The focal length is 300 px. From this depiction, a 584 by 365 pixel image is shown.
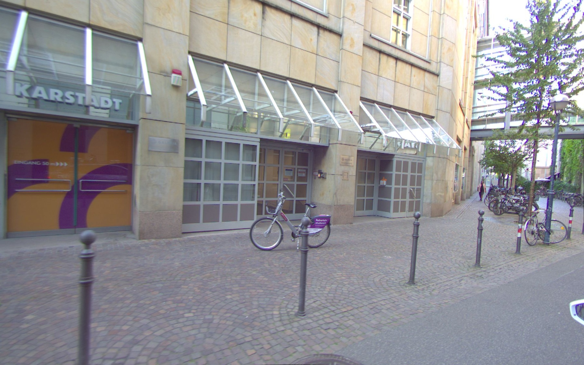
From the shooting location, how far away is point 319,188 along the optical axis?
9488 mm

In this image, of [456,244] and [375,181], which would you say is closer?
[456,244]

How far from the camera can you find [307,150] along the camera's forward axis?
9756 millimetres

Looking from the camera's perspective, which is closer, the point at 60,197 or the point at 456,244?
the point at 60,197

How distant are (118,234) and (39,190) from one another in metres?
1.65

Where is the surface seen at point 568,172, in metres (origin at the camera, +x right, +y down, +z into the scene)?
(34.36, -1.50, 37.56)

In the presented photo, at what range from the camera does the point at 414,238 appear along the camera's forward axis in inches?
299

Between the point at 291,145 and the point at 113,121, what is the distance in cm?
482

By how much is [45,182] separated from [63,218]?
0.77 m

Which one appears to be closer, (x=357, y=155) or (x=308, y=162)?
(x=308, y=162)

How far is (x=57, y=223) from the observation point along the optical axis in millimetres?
6145

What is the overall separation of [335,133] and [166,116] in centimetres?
391

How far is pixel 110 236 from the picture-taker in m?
6.64

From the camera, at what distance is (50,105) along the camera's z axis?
5.42 m

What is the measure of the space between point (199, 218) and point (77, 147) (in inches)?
113

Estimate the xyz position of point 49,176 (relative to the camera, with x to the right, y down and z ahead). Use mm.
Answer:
(-4923, -159, 6030)

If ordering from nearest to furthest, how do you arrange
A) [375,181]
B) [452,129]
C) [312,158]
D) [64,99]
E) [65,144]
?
[64,99], [65,144], [312,158], [375,181], [452,129]

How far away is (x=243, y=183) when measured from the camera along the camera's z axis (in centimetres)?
786

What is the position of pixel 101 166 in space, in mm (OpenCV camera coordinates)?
(-4219, -381, 6562)

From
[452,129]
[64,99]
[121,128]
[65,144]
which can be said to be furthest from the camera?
[452,129]

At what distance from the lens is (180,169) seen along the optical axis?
6.96m

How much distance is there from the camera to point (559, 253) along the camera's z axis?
691 cm

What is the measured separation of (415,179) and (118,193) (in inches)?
407
